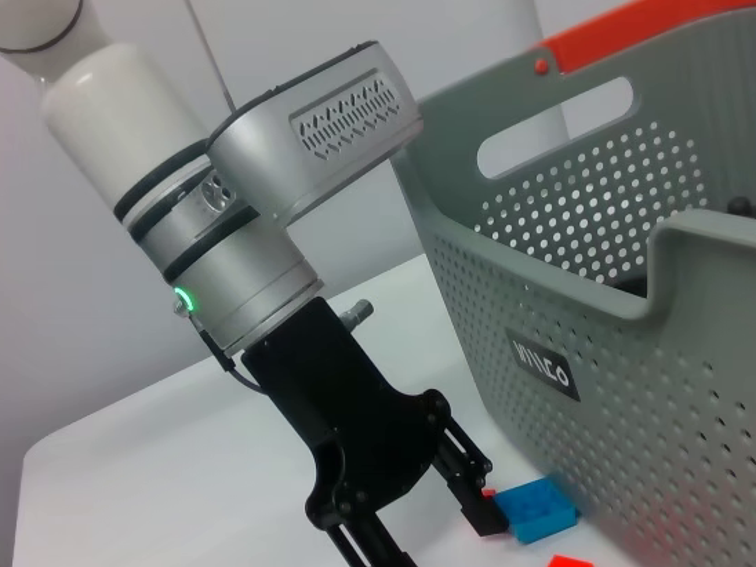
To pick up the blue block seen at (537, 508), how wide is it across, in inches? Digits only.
1.1

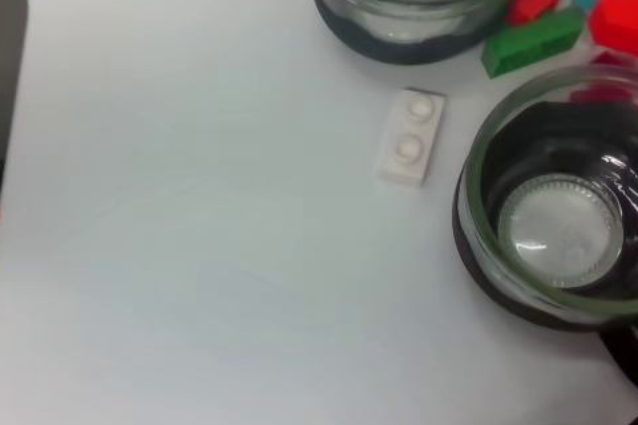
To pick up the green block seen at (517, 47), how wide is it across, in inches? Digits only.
0.6

